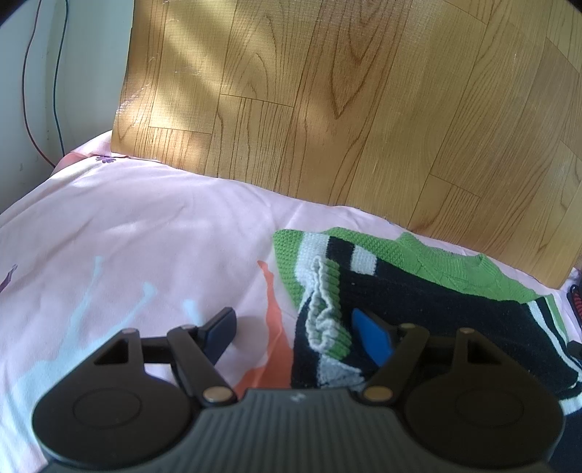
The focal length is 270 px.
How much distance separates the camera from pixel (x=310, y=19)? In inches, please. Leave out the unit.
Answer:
8.0
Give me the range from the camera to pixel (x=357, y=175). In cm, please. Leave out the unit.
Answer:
30.7
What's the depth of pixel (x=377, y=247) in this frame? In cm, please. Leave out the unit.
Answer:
23.5
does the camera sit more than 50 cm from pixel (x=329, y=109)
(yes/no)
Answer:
No
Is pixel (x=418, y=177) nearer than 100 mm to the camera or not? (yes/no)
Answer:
No
